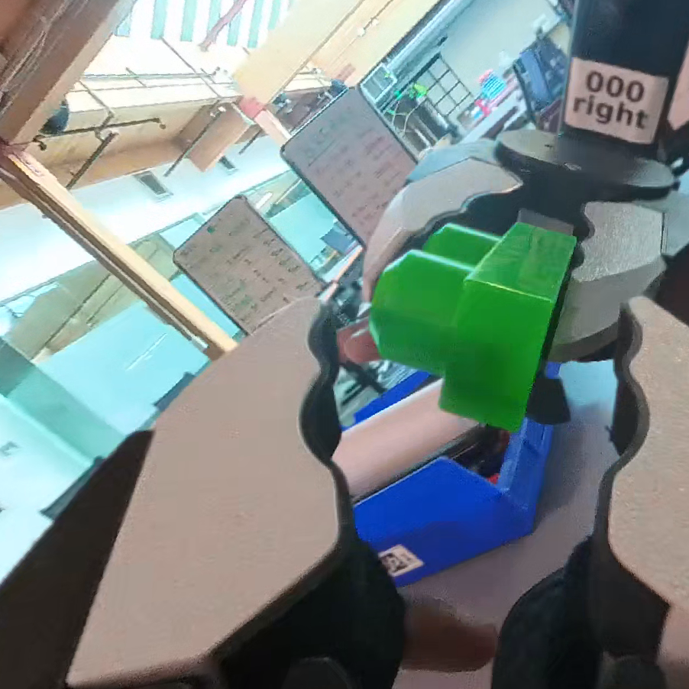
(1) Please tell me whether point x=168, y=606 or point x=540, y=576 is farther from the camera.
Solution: point x=540, y=576
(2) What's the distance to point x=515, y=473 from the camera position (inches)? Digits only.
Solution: 17.6
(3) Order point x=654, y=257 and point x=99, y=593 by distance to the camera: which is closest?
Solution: point x=99, y=593
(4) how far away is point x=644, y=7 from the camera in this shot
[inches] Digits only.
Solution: 8.0
